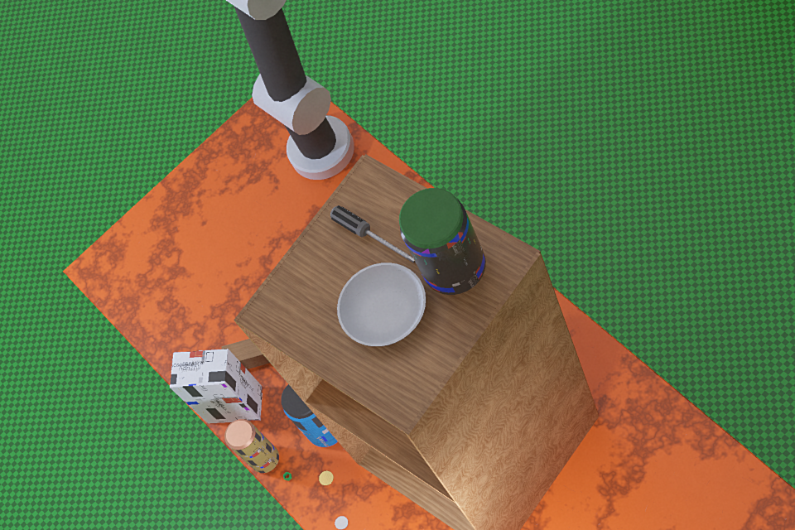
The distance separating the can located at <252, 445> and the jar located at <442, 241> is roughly 78 cm.
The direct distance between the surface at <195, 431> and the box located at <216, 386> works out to 108 cm.
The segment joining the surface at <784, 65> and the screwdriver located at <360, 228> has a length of 189 cm.
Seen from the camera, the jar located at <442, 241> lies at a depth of 172 cm.
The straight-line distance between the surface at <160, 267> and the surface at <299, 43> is 130 cm.
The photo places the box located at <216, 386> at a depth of 237 cm.
